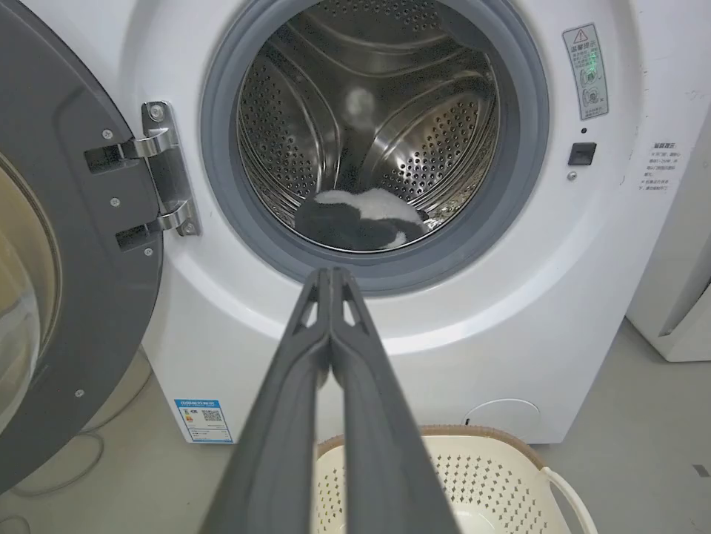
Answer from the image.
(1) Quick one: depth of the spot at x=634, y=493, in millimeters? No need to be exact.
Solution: It's 551 mm away.
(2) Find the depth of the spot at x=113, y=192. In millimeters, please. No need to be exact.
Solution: Maybe 301 mm.
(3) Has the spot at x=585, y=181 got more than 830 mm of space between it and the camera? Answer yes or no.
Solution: no
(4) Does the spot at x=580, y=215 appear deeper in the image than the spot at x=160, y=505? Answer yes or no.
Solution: no
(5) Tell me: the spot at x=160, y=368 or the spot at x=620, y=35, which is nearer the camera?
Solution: The closer one is the spot at x=620, y=35.
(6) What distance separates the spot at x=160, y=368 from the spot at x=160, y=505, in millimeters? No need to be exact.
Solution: About 233 mm.
